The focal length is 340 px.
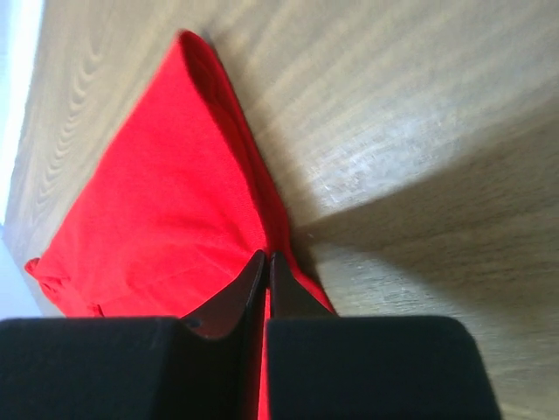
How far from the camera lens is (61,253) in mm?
439

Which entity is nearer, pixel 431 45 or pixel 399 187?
pixel 431 45

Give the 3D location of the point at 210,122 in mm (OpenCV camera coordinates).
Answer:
(-33, -41, 158)

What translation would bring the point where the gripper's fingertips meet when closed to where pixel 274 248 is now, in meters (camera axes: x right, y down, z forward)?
(0.003, -0.003, 0.003)

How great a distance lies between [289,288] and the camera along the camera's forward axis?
0.10m

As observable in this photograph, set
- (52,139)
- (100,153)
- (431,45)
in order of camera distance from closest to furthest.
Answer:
(431,45), (100,153), (52,139)

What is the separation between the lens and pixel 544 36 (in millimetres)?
81

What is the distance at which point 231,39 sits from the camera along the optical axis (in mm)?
144

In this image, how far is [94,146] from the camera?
0.901 ft

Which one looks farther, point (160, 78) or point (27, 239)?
point (27, 239)

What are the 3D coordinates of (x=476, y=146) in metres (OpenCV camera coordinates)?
(0.056, -0.019, 0.098)

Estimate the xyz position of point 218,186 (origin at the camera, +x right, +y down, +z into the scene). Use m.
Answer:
(-0.031, -0.012, 0.170)

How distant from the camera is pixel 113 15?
0.636 feet

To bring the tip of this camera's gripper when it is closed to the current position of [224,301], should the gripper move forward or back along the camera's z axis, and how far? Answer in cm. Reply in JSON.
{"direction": "back", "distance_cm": 5.8}

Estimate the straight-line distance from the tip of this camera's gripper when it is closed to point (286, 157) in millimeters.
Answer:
43

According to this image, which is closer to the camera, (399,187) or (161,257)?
(399,187)

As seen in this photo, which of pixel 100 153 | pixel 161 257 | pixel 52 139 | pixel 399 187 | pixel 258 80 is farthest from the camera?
pixel 52 139

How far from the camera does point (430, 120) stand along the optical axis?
4.09 inches

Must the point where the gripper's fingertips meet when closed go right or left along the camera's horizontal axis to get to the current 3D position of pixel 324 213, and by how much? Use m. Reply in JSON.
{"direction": "right", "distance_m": 0.024}

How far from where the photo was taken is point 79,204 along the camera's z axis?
1.050 feet

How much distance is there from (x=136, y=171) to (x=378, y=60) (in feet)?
0.57

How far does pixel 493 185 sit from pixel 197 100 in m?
0.12

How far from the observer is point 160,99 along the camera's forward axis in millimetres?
179

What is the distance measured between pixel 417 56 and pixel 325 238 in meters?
0.08

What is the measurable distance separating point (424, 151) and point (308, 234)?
6.4 cm

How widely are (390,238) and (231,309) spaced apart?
69 millimetres

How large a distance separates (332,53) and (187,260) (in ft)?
0.51
